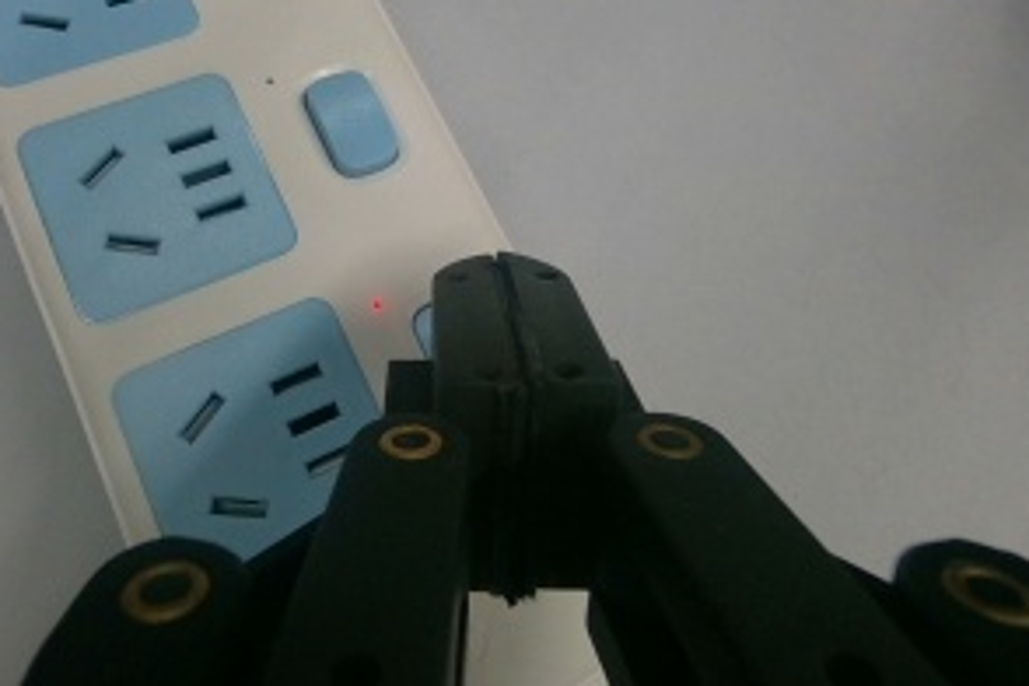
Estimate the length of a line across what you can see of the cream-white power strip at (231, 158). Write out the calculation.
Real size ≈ 6.9 cm
Endpoints: (17, 238), (420, 89)
Size in pixels = √((420 - 17)² + (238 - 89)²) = 430 px
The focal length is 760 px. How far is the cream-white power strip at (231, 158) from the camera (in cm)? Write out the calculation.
Distance from the camera = focal length · real size / size in pixels = 760 · 6.9 / 430 = 12.2 cm
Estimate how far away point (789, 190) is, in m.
0.174
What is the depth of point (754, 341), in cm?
16.1
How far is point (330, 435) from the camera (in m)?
0.113
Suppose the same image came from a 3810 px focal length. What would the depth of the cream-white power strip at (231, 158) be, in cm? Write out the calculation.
Distance from the camera = focal length · real size / size in pixels = 3810 · 6.9 / 430 = 61.1 cm
